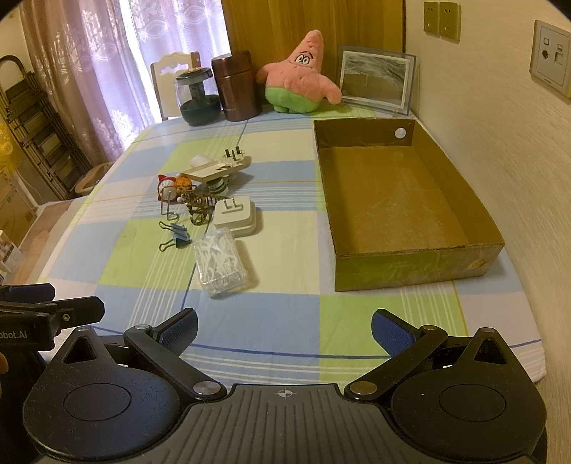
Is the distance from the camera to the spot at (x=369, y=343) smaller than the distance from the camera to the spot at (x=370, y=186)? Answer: yes
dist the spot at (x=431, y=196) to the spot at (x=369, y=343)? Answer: approximately 27.6 cm
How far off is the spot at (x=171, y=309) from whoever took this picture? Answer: approximately 32.1 cm
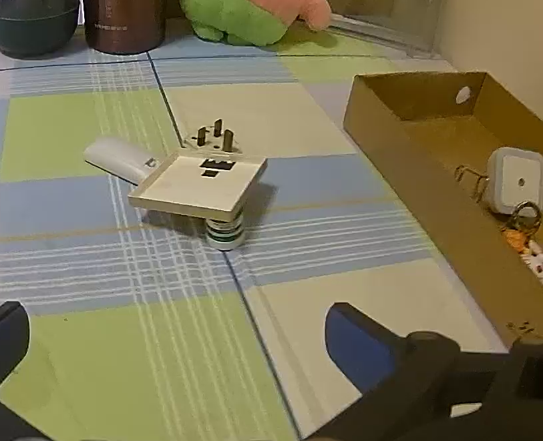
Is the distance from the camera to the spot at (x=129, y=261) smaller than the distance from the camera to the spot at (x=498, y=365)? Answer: no
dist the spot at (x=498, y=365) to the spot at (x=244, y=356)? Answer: approximately 25.2 cm
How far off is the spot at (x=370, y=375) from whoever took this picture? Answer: approximately 11.9 cm
